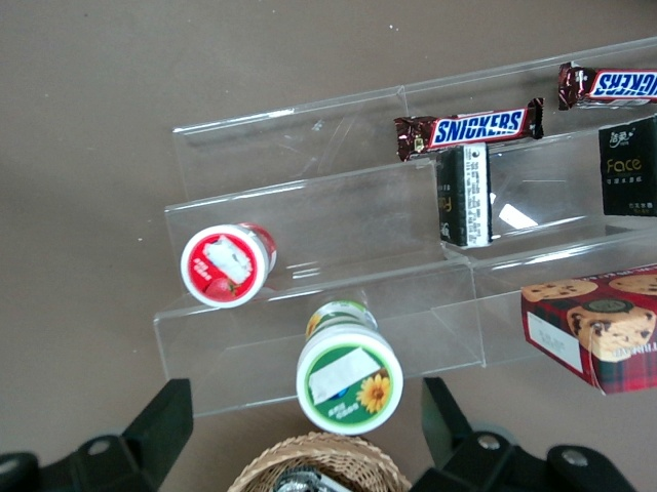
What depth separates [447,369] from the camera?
29.2cm

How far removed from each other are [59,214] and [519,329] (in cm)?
46.0

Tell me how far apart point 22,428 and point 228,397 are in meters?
0.32

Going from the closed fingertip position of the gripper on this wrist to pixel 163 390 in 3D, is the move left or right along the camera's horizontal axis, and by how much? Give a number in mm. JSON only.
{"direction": "left", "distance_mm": 46}

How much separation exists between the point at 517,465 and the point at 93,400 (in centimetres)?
48.1

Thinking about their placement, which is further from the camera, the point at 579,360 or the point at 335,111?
the point at 335,111

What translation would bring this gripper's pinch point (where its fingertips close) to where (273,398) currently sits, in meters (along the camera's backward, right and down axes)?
(-0.135, -0.034, 0.058)

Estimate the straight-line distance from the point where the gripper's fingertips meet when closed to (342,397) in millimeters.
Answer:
53

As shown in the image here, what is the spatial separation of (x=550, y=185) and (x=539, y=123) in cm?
6.1

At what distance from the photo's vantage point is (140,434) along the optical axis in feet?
0.34

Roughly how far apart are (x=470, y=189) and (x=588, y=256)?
0.10 m

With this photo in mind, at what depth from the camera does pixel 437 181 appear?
31.8 centimetres

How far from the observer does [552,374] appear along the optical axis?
0.45 metres

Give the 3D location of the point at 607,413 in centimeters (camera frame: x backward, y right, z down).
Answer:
(-45.1, 31.5, 19.3)

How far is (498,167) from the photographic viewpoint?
0.40 m

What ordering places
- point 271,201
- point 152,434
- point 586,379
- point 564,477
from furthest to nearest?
1. point 271,201
2. point 586,379
3. point 152,434
4. point 564,477

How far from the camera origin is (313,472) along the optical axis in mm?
382

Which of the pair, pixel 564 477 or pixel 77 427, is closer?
pixel 564 477

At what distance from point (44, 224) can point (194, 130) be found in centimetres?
19.1

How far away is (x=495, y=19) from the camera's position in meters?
0.41

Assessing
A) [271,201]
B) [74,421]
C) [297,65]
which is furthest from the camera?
[74,421]

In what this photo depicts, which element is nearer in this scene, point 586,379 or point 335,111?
point 586,379

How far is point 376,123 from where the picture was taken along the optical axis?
417 mm

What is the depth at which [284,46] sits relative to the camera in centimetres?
40.8

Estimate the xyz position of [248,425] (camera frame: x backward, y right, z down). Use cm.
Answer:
(-44.5, -9.5, 20.3)

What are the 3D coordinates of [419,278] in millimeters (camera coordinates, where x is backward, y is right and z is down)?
(-285, 62, 23)

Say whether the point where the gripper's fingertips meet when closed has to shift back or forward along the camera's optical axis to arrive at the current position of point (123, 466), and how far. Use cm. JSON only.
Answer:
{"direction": "back", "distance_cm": 6.7}
